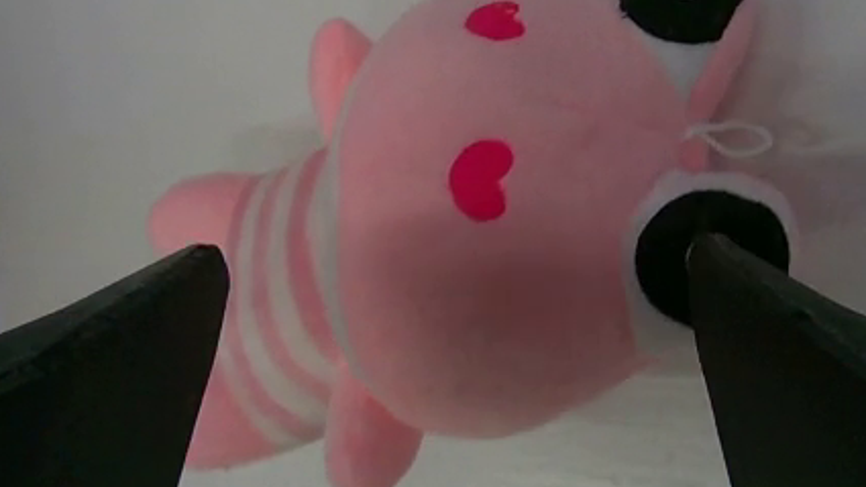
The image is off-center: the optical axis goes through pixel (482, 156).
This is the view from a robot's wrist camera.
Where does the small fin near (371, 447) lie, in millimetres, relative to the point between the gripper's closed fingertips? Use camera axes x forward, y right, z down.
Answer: (52, -23, 53)
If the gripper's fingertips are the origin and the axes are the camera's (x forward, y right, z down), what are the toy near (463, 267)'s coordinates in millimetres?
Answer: (18, 1, 4)
